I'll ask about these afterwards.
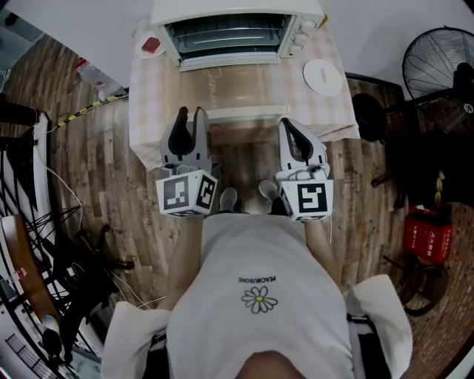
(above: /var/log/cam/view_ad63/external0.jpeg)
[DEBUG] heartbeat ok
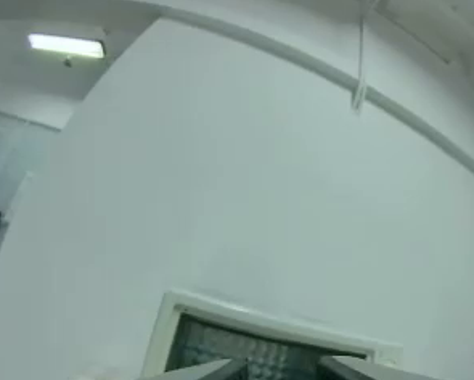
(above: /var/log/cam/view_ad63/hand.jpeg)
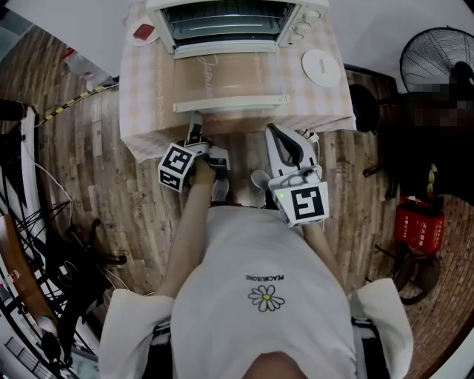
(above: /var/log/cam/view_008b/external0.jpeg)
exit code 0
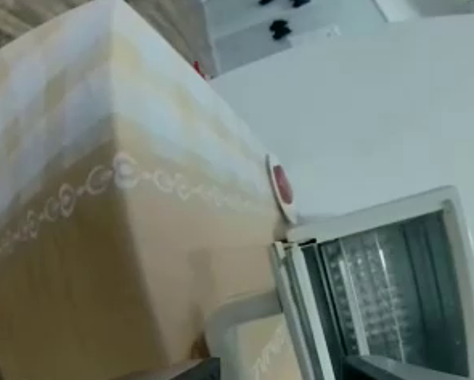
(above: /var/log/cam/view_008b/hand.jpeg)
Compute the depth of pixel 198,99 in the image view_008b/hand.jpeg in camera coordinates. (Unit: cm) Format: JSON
{"answer_cm": 24.7}
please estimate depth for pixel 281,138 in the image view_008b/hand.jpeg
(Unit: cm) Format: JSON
{"answer_cm": 72.5}
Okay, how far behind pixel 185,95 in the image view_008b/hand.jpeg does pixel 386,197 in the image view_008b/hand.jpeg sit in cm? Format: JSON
{"answer_cm": 36.3}
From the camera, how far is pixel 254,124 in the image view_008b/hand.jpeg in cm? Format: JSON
{"answer_cm": 76.5}
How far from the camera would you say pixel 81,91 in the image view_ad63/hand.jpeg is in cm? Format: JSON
{"answer_cm": 275.2}
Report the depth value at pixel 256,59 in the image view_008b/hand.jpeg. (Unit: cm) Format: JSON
{"answer_cm": 285.2}
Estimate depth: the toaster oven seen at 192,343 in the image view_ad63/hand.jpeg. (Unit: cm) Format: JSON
{"answer_cm": 30.4}
